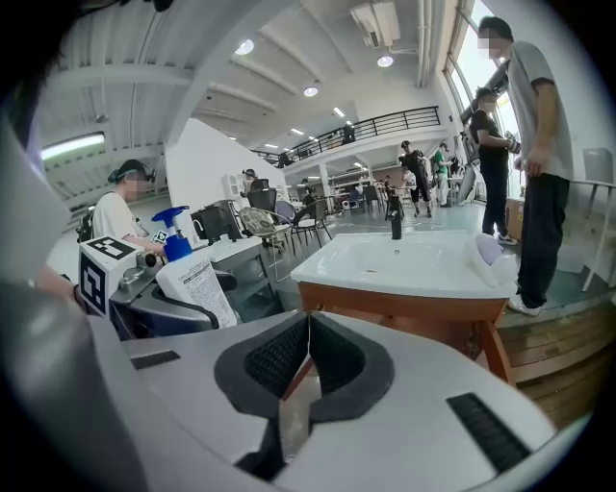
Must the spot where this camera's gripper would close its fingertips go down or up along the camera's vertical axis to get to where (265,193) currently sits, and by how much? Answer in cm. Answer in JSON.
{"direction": "up", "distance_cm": 75.3}

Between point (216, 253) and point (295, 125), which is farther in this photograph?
point (295, 125)

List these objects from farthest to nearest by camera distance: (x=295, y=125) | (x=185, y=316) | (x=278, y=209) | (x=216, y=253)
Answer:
1. (x=295, y=125)
2. (x=278, y=209)
3. (x=216, y=253)
4. (x=185, y=316)

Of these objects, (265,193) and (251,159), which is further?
(251,159)

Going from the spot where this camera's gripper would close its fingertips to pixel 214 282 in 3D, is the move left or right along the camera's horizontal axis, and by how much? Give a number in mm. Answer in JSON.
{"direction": "left", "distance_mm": 115}

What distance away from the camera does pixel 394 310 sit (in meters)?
0.32

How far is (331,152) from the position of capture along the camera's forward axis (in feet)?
18.88

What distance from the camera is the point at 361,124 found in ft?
16.05

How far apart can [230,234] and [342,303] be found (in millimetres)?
1276

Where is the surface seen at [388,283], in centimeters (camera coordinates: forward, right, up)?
(31.2, 18.5, -10.2)

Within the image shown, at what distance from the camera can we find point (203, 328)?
0.333ft

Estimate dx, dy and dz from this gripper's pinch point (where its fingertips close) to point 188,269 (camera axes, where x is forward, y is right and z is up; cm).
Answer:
(1.9, -12.1, 2.3)

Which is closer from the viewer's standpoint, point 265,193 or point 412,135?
point 265,193

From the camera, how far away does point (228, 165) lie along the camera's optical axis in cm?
355.5

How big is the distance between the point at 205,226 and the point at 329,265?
282.0cm

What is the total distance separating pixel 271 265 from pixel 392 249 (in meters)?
1.54

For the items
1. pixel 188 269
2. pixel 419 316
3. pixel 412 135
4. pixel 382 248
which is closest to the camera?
pixel 188 269

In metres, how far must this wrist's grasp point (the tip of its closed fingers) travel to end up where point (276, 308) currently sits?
1.28

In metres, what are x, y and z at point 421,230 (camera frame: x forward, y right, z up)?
(1.937, 1.721, 0.167)

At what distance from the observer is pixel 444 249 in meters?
0.42

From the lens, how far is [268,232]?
1.33m

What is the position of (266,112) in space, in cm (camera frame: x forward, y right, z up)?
(567.8, -217.5, 636.3)

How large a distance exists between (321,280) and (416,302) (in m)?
0.25

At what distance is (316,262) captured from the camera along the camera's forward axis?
52.5 centimetres

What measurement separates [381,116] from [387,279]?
22.061 feet

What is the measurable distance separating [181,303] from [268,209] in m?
2.20

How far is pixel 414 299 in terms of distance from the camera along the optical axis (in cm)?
28.4
